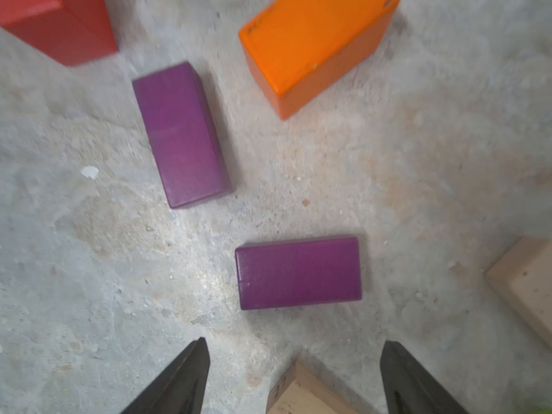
Suppose an object were set at the exact midpoint of the orange block near (307, 40) and the red block near (65, 28). Would it show up right of the orange block near (307, 40) in the image? -> No.
To crop away whatever lies beyond the red block near (65, 28), on the side opposite the orange block near (307, 40), which edge of the image would you trim, right or left? -> Left.
If this image is rotated 90 degrees counterclockwise, would the purple brick near (171, 98) end up above or below the gripper? -> Below.
